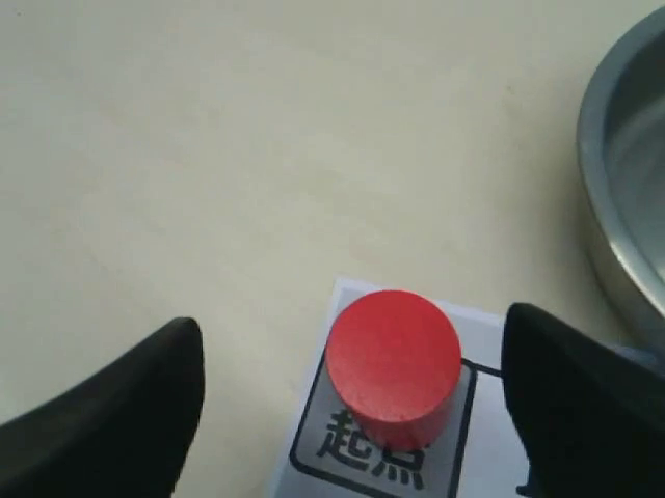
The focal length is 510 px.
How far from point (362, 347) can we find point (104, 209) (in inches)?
6.14

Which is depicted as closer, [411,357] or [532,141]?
[411,357]

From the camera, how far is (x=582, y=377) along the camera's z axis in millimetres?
84

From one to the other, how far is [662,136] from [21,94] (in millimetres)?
312

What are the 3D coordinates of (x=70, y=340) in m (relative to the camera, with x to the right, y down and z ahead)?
(-0.102, 0.044, 0.202)

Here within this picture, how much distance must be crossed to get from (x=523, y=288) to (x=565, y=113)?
89mm

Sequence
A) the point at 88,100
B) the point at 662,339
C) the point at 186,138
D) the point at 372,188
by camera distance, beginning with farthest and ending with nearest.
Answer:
1. the point at 88,100
2. the point at 186,138
3. the point at 372,188
4. the point at 662,339

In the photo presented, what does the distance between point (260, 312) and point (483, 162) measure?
11.3cm

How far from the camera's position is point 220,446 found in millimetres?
175

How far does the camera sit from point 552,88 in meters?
0.236

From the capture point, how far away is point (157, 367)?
94 mm

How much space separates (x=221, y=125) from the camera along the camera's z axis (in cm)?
25.0

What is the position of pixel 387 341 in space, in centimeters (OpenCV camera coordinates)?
(1.4, 2.9, 13.0)

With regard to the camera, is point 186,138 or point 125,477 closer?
point 125,477

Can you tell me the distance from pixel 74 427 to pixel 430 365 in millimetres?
81

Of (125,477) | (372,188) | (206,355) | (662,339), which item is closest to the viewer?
(125,477)

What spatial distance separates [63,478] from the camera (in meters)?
0.063

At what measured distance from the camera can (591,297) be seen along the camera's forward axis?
185 mm

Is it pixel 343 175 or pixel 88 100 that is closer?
pixel 343 175

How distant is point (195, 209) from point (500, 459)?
153mm

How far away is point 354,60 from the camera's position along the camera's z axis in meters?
0.261

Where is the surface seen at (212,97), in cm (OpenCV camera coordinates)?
(-6.1, -6.7, 26.1)

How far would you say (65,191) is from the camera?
0.241 metres
